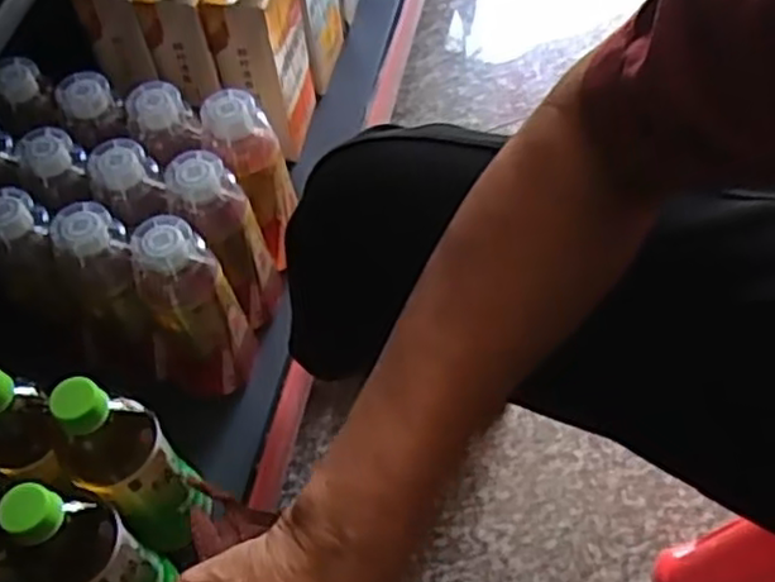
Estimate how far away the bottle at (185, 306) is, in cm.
66.4
